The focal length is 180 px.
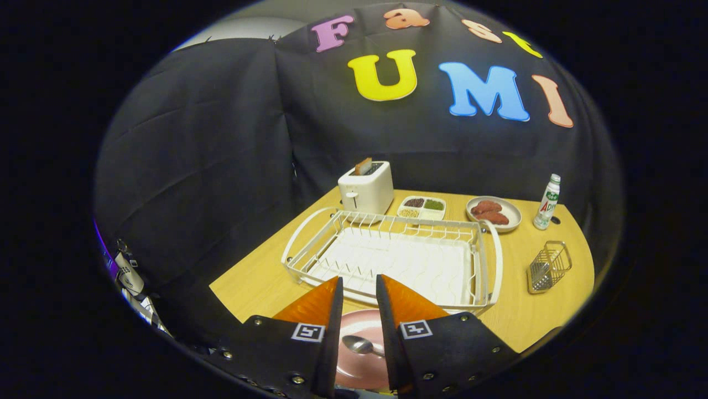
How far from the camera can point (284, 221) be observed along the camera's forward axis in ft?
3.23

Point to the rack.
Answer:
(487, 266)

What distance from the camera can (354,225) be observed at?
1.829 feet

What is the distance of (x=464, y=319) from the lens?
0.06 metres

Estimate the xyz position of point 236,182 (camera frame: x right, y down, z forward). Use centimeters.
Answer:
(-58.6, -13.4, 71.1)

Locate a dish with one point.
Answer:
(494, 213)

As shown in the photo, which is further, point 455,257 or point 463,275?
point 455,257

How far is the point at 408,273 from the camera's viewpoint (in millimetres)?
354

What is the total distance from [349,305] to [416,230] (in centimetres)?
29.7

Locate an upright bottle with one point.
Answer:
[547, 201]

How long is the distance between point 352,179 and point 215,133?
27.25 inches

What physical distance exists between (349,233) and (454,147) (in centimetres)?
56.2

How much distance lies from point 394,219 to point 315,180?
676mm

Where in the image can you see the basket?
(547,268)

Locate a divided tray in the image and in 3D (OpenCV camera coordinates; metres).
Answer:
[422,207], at (0.217, 0.003, 0.600)

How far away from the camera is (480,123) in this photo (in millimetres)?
522

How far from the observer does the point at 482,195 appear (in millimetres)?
668

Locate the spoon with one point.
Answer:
(359, 345)

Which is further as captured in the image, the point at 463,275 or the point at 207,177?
the point at 207,177

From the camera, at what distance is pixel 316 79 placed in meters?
0.67

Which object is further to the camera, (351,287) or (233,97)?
(233,97)

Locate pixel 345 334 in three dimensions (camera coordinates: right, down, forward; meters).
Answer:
(-0.024, 0.241, 0.225)

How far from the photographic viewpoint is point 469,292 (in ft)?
0.86
